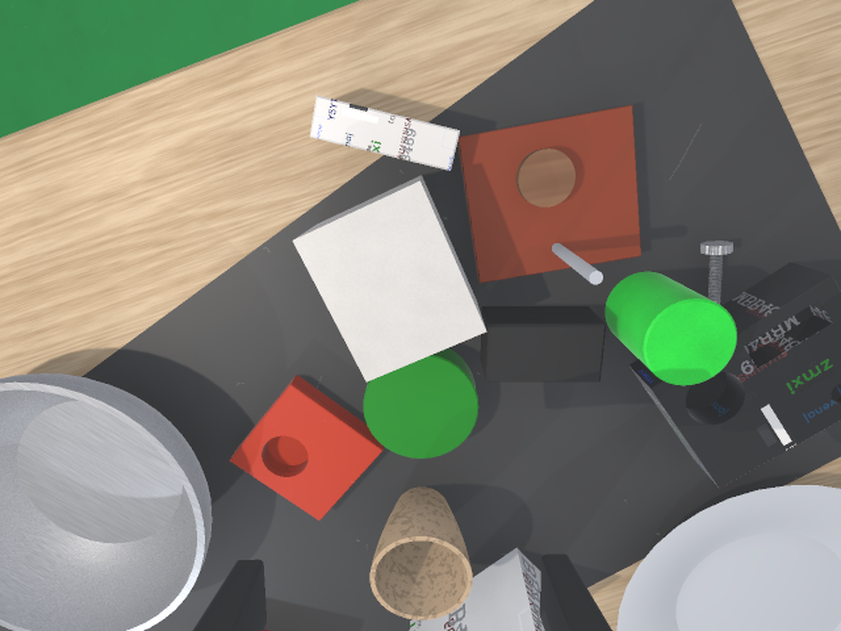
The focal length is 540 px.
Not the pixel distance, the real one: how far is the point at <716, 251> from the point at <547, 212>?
0.085 metres.
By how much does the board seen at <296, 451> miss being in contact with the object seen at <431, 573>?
0.027 metres.
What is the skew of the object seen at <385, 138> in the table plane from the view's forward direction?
79 degrees.
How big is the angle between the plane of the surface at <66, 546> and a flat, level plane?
38 degrees.
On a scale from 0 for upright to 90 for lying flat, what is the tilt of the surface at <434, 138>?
90 degrees.
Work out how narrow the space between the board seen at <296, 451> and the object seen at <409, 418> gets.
0.005 metres.
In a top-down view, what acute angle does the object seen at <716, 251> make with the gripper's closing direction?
84 degrees.
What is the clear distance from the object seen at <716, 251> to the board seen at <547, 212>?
0.031 metres.
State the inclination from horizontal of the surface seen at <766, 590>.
0 degrees.
